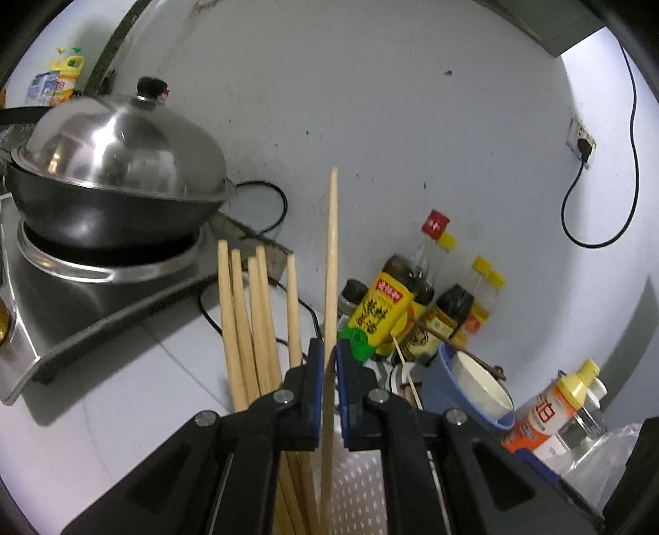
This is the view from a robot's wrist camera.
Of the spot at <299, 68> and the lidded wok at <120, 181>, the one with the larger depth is the spot at <299, 68>.
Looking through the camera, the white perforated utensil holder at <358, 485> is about 13 centimetres away.
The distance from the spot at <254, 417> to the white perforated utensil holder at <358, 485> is 12 centimetres.
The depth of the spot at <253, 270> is 12 centimetres.
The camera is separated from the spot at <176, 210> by 18 centimetres.
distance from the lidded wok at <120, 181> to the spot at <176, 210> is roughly 6 centimetres
